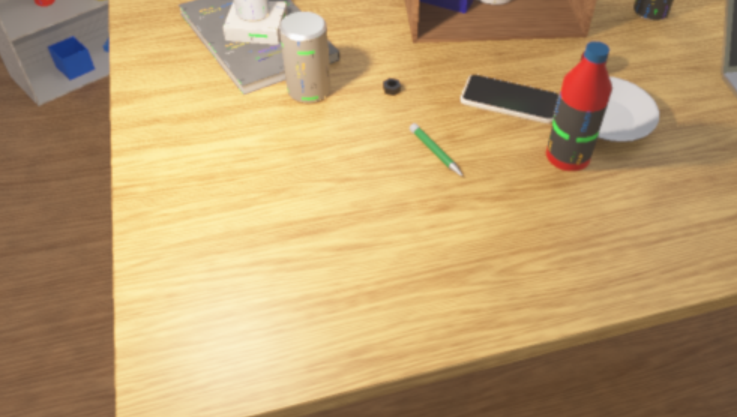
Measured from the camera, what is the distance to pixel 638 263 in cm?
89.2

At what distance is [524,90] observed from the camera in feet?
3.62

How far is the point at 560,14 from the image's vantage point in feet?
4.07

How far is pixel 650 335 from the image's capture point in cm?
187.0

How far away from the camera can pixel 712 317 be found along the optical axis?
1.90m

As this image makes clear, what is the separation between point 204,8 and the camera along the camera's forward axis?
1226mm
